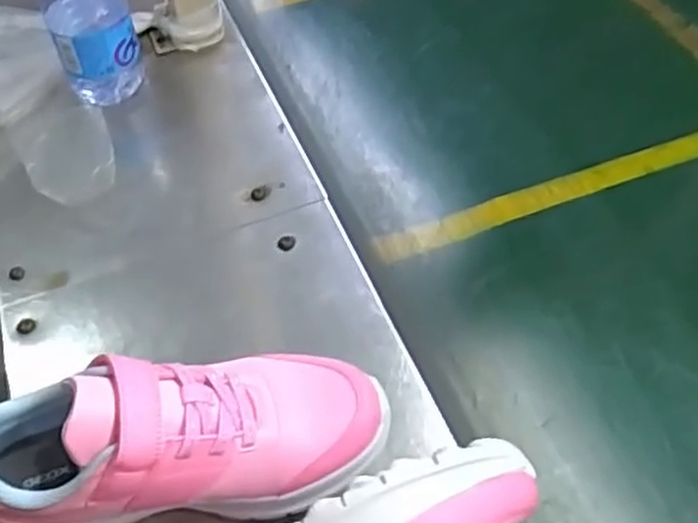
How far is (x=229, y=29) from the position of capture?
0.717m

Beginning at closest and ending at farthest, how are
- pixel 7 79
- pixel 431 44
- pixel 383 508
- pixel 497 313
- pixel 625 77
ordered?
pixel 383 508 → pixel 497 313 → pixel 7 79 → pixel 431 44 → pixel 625 77

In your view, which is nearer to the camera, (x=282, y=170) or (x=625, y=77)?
(x=282, y=170)

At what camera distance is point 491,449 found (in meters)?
0.382

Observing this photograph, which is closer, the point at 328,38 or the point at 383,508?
the point at 383,508

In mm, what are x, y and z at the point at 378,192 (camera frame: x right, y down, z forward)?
(24, -59, 637)

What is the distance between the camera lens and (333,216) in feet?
1.944

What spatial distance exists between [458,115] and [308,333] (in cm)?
27.5

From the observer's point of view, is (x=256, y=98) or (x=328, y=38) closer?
(x=256, y=98)

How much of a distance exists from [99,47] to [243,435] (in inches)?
14.88

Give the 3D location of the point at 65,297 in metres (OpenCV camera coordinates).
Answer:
(-0.222, 0.029, 0.557)

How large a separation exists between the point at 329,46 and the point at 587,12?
30.4 centimetres

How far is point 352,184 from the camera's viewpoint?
63.7 cm

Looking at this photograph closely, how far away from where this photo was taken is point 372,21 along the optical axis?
2.649 feet

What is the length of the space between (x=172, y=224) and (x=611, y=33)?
546 mm

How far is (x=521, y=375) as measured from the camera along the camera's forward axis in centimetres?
53.8

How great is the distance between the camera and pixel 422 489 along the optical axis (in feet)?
1.187

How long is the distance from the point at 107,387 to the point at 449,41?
53.7 centimetres

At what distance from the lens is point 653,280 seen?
1.920 feet

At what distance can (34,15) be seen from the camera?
0.732m

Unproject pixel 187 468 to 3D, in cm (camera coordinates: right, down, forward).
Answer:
(-8.6, 11.0, 38.9)

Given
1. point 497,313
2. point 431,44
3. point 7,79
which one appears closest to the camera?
point 497,313

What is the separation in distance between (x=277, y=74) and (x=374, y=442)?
0.424 m
